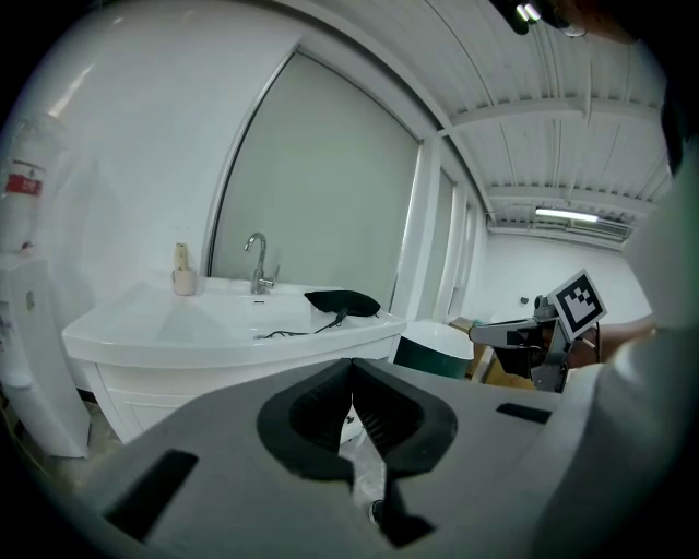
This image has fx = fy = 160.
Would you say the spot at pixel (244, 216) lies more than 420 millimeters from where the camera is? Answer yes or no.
yes
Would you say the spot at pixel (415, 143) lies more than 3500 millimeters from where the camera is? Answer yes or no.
no
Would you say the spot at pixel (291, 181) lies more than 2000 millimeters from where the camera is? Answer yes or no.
no
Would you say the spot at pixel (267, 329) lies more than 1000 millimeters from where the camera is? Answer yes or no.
no
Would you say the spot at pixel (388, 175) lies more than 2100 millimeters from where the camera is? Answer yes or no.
no
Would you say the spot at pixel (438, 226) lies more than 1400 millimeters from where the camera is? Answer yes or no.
yes
